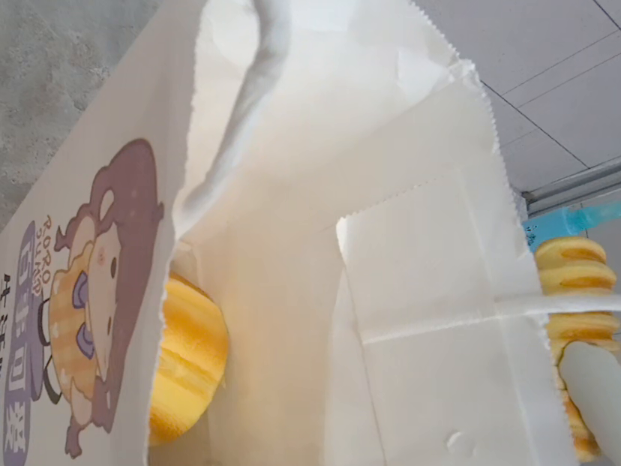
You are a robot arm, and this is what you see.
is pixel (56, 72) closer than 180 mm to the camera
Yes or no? no
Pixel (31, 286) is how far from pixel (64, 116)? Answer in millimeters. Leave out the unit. 253
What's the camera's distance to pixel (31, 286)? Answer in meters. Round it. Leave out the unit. 0.16
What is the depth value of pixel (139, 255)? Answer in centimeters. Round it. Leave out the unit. 10
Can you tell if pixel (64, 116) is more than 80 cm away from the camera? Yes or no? no
